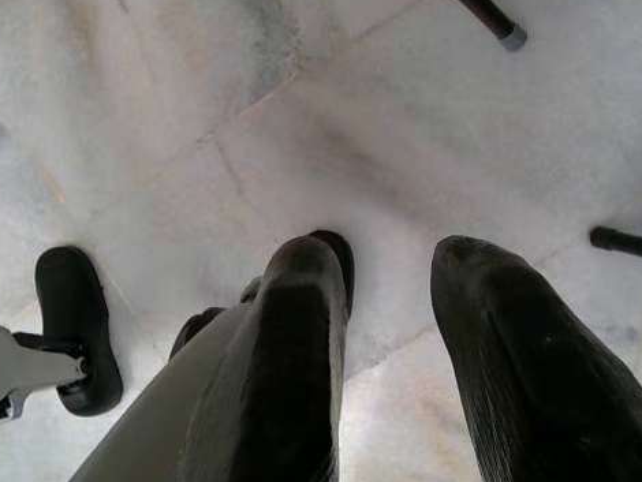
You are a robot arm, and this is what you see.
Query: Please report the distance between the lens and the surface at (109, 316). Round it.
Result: 0.66 m.
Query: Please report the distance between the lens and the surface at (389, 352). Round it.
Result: 0.64 m.
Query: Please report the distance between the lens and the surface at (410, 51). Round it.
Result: 0.62 m.
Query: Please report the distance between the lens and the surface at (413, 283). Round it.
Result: 0.64 m.
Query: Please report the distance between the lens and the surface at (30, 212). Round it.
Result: 0.66 m.
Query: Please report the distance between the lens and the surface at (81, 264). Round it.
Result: 0.65 m.
